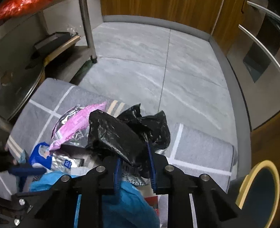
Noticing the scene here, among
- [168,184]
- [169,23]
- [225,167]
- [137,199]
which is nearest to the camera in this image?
[168,184]

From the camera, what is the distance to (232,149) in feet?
0.597

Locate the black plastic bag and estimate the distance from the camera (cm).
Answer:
(123, 136), 10.5 cm

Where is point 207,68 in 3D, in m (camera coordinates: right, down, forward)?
(0.467, -0.314, 0.679)

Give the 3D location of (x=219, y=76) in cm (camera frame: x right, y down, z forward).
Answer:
(54.4, -25.8, 65.3)

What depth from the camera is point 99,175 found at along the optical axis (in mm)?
67

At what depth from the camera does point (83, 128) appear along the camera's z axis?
0.500 ft

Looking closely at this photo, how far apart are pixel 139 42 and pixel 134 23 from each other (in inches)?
20.45

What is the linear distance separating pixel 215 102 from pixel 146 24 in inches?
41.62

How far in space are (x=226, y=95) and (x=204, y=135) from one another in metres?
0.573

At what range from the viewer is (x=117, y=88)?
0.535 m

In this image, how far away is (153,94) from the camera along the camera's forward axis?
20.84 inches

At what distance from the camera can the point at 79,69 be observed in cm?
59.2

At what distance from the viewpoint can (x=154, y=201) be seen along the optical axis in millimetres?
125

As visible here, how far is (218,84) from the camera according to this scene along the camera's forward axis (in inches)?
24.13

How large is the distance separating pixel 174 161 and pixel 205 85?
57.8 centimetres

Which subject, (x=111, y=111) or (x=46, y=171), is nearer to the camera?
(x=46, y=171)

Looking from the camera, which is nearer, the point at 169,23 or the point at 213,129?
the point at 213,129
